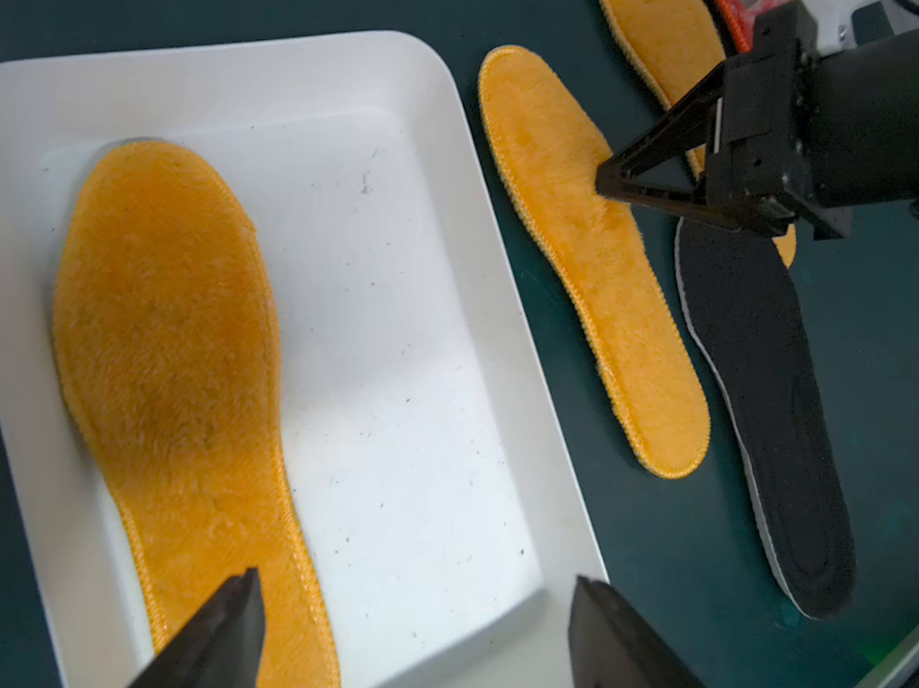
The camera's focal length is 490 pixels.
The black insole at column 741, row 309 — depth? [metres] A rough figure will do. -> Roughly 0.29 metres from the viewpoint.
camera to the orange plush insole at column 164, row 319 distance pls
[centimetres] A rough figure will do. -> 18 centimetres from the camera.
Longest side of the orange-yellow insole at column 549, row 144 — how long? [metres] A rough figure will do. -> close to 0.23 metres
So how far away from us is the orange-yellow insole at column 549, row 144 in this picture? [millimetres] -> Estimated at 261 millimetres.
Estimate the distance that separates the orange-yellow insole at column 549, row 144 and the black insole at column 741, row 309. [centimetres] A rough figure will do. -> They're about 15 centimetres apart.
